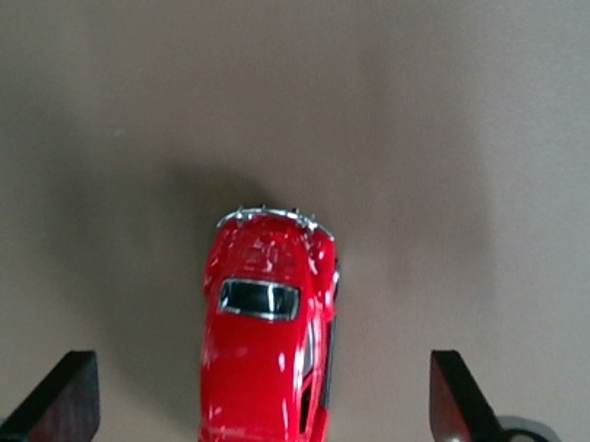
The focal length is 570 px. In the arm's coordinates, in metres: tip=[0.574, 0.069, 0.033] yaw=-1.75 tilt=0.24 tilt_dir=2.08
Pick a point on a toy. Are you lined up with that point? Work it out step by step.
Toy: at (272, 269)
Spot straight below the gripper: (266, 360)
Error right in the picture ~ 0.001 m
Error up in the picture ~ 0.025 m
Picture right, in the arm's axes = (cos(yaw), sin(yaw)) = (cos(-1.75), sin(-1.75)) = (-0.178, -0.984)
Picture up, in the arm's axes = (-sin(yaw), cos(yaw)) = (0.984, -0.178)
Move = error right * picture right + error up * picture up = 0.001 * (-0.178, -0.984) + 0.025 * (0.984, -0.178) = (0.024, -0.005) m
Goal = tip + move = (0.574, 0.069) + (0.024, -0.005) = (0.598, 0.064) m
Length of the move = sqrt(0.024**2 + (-0.005)**2) = 0.025 m
Lined up (within 0.02 m)? 0.025 >= 0.02, so no
